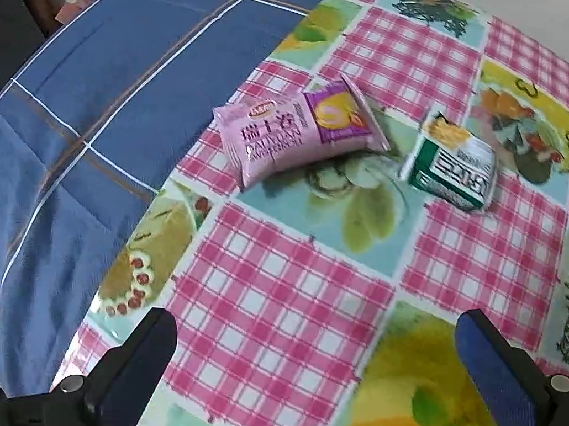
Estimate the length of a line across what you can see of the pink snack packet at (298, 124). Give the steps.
Actual size ≈ 4.5 cm
Endpoints: (291, 97), (309, 164)
Apparent size = sqrt((309 - 291)^2 + (164 - 97)^2) = 69 px
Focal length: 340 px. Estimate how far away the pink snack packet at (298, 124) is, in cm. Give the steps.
Distance from the camera = focal length * actual size / apparent size = 340 * 4.5 / 69 = 22.2 cm
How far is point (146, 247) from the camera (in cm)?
20.6
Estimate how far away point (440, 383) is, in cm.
18.7
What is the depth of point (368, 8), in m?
0.298
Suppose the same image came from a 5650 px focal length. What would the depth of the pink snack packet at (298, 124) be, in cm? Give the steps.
Distance from the camera = focal length * actual size / apparent size = 5650 * 4.5 / 69 = 368.5 cm
